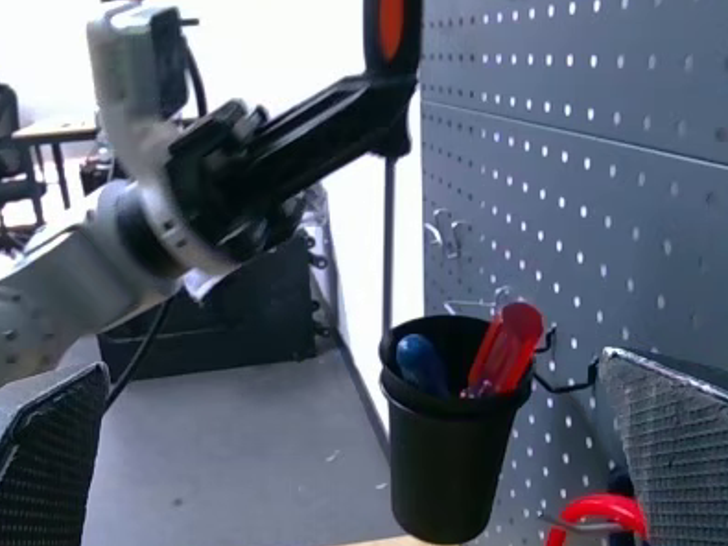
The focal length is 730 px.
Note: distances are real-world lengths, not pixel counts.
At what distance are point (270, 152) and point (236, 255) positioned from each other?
47 mm

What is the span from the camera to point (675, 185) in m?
0.33

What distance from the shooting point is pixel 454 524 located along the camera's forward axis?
0.44 m

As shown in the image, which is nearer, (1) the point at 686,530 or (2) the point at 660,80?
(1) the point at 686,530

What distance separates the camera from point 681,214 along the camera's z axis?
0.33 meters

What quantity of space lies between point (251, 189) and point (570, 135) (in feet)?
0.64

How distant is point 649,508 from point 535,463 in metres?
0.46

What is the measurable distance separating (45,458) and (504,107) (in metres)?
0.46

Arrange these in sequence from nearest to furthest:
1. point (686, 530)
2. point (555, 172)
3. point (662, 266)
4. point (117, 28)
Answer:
point (686, 530)
point (117, 28)
point (662, 266)
point (555, 172)

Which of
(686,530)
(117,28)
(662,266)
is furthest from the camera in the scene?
(662,266)

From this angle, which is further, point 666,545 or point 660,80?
point 660,80

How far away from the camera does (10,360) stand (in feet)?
1.02

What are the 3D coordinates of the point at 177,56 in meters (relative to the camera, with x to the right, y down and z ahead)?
(-0.077, -0.089, 0.303)

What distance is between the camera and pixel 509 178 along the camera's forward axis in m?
0.50

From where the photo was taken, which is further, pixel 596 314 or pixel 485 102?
pixel 485 102

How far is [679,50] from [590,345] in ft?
0.56

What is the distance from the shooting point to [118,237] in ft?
1.03

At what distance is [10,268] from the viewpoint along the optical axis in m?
0.32

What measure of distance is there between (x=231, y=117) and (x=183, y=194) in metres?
0.04

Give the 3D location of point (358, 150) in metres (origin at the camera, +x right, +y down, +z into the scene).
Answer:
(-0.003, -0.050, 0.308)

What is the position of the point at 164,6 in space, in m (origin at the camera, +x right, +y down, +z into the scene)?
(-0.079, -0.105, 0.291)

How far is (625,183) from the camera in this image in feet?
1.20

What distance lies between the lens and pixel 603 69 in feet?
1.22
